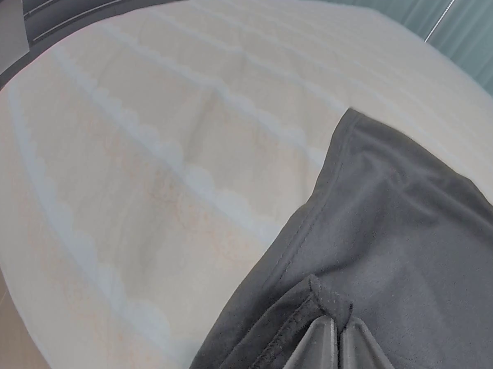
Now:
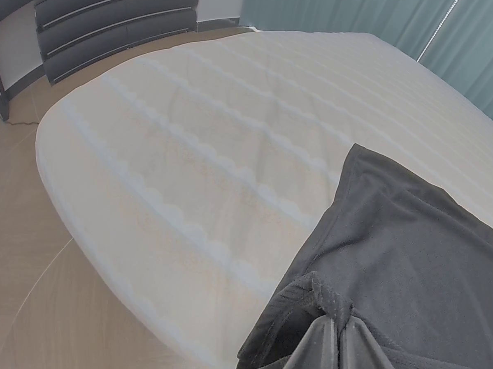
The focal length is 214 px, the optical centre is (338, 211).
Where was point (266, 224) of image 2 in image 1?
[189, 234]
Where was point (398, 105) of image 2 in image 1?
[406, 76]
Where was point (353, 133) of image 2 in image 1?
[349, 98]
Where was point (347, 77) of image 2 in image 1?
[345, 40]
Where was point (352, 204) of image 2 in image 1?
[341, 199]
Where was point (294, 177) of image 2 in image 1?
[248, 154]
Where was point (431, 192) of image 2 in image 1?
[457, 183]
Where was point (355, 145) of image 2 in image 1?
[351, 110]
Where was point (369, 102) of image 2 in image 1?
[371, 68]
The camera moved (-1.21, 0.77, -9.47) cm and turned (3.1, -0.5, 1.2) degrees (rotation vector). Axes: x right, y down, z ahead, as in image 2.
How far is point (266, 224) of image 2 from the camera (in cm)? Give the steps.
In image 1: (189, 234)
Lens distortion: too large to triangulate
Depth by eye ≈ 19.6 cm
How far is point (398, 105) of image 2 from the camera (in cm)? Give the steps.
In image 1: (406, 76)
Lens distortion: too large to triangulate
Depth by eye ≈ 46.9 cm
